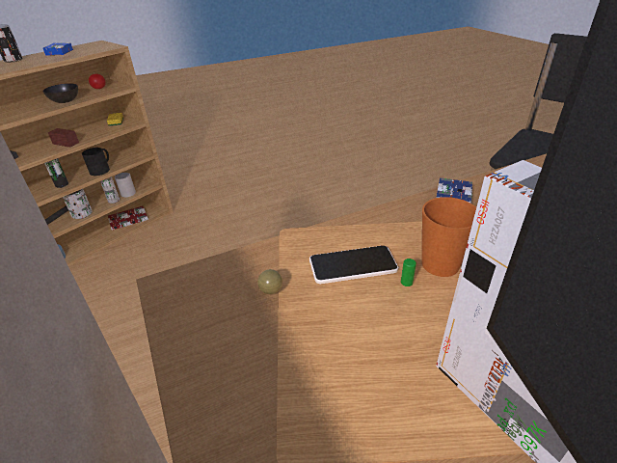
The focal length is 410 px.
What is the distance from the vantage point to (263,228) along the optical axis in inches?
81.39

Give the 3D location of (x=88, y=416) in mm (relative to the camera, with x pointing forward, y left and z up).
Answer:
(511, 275, -231)

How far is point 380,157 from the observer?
2.654m

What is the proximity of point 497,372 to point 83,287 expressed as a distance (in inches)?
69.36

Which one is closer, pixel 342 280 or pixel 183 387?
pixel 183 387

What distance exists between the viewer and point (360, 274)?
67.7 centimetres

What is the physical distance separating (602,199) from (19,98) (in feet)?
6.692

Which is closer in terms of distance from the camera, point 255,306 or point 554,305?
point 554,305

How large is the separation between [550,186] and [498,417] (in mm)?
300

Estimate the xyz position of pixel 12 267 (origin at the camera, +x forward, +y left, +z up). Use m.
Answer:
(0.413, 0.300, -0.037)

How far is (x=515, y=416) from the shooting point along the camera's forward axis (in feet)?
1.455

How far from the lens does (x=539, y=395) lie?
34.4 cm

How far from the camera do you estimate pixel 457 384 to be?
20.22 inches

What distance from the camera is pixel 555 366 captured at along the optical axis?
31.9 centimetres

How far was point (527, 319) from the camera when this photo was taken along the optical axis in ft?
1.135

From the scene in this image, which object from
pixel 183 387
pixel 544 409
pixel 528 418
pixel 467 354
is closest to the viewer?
pixel 544 409

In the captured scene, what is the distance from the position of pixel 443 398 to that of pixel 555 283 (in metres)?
0.259
